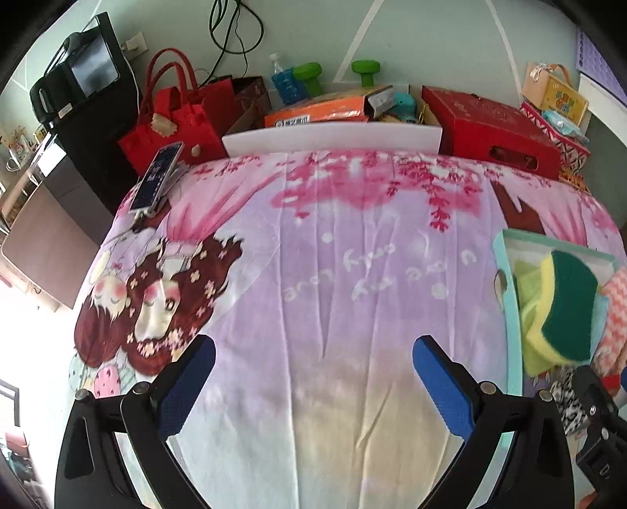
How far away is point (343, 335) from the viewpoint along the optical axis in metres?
0.208

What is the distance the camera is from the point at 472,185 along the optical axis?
0.938 feet

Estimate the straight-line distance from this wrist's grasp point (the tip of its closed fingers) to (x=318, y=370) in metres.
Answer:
0.082

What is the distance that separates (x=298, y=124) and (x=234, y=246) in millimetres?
283

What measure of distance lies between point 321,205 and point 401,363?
20.6 cm

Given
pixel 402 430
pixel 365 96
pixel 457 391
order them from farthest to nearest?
pixel 365 96 > pixel 402 430 > pixel 457 391

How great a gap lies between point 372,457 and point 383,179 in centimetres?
32.7

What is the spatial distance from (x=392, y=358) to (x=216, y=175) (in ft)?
1.271

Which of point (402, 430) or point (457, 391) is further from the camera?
point (402, 430)

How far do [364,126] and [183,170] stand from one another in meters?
0.369

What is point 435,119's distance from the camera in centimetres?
34.7

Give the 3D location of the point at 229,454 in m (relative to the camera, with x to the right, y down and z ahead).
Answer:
(-0.073, 0.164, 0.158)

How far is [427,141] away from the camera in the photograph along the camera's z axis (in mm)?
341

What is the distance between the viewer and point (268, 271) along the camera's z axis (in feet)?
0.837

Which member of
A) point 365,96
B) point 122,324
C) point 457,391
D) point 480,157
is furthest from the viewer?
point 480,157

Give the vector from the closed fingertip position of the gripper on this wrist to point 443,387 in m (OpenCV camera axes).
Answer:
(0.051, 0.011, -0.055)

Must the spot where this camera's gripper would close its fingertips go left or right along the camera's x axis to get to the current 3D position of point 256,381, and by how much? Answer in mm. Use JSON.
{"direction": "left", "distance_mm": 49}

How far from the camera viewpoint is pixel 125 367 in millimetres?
211

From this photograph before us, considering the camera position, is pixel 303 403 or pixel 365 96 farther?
pixel 365 96

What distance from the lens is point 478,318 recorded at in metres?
0.193

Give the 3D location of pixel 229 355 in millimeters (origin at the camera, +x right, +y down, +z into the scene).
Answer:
(-79, 82, 210)

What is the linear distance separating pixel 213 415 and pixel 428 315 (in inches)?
8.73

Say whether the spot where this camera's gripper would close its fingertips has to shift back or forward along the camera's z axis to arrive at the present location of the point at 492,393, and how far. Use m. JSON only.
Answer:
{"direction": "back", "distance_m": 0.072}

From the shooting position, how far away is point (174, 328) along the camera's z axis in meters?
0.233

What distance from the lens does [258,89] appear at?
0.507 meters

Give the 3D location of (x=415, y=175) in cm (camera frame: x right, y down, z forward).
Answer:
(15.0, -13.6, 30.8)

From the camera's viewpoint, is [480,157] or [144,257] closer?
[144,257]
